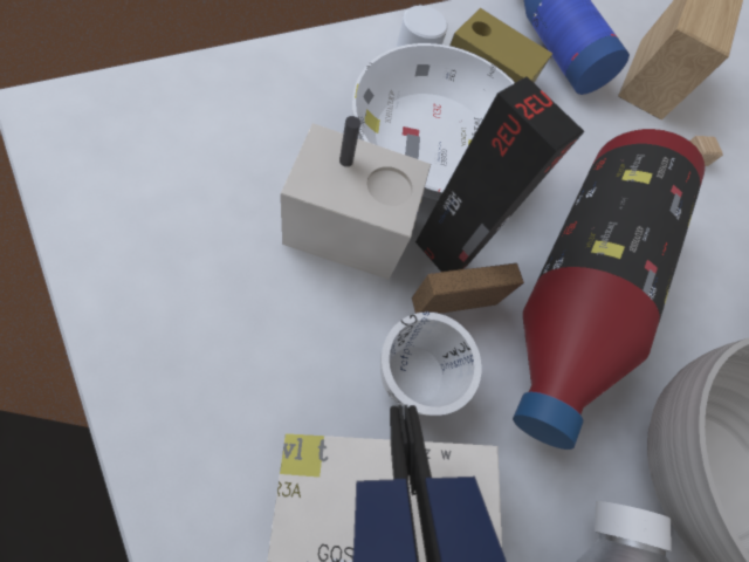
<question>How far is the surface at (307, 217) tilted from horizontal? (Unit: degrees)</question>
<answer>90</answer>
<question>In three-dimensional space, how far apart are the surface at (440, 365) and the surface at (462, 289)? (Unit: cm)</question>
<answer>4.5</answer>
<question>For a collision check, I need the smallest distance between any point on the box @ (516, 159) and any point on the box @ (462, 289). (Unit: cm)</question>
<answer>0.8</answer>
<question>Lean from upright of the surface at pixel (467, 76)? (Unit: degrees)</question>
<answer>33</answer>
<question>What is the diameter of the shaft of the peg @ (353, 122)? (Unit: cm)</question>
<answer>0.7</answer>
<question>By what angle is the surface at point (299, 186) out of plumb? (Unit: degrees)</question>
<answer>90</answer>
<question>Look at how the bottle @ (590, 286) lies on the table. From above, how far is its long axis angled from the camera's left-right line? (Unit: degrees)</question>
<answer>59</answer>
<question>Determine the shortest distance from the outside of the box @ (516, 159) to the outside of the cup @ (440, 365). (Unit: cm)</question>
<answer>4.1</answer>
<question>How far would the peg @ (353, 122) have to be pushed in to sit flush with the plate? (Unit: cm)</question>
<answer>2.9</answer>
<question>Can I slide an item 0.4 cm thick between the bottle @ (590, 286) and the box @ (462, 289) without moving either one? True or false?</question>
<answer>true</answer>
